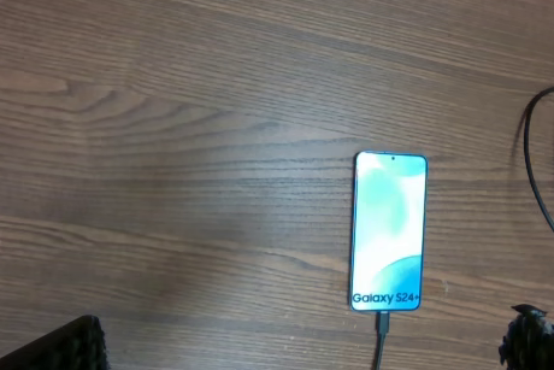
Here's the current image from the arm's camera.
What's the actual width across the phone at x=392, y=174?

I'd put it at 7.3 cm.

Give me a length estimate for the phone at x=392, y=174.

It's 15.5 cm long.

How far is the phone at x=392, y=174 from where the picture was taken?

Roughly 38.6 cm from the viewpoint.

